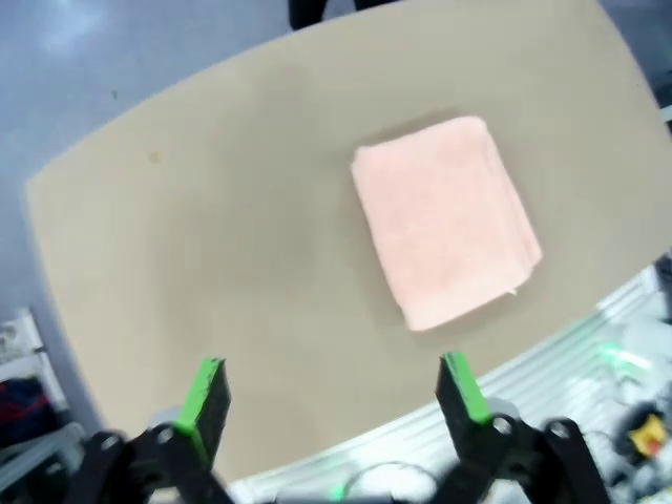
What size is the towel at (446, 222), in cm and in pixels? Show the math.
Actual span ~ 23.8 cm
Edges: (410, 133), (480, 305)
Span in pixels = sqrt((480 - 410)**2 + (305 - 133)**2) = 186 px
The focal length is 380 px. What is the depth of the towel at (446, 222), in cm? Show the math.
Depth = focal length * actual span / span in pixels = 380 * 23.8 / 186 = 48.6 cm
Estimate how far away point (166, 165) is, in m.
0.509
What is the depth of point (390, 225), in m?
0.467
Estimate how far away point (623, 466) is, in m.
0.667
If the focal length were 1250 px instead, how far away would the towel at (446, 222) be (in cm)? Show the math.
Depth = focal length * actual span / span in pixels = 1250 * 23.8 / 186 = 159.9 cm
